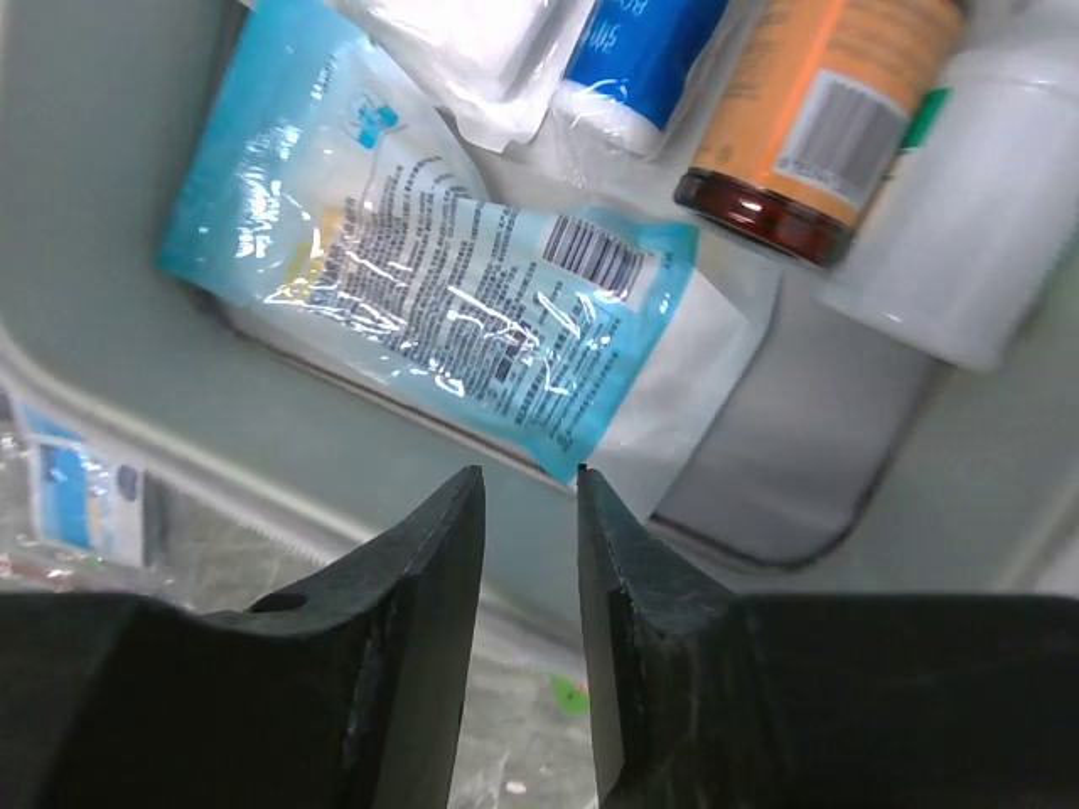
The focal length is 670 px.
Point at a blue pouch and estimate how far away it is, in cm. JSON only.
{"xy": [424, 287], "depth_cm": 19.9}
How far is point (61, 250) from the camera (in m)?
0.17
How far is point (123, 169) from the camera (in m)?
0.18
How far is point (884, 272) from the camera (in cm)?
15.5
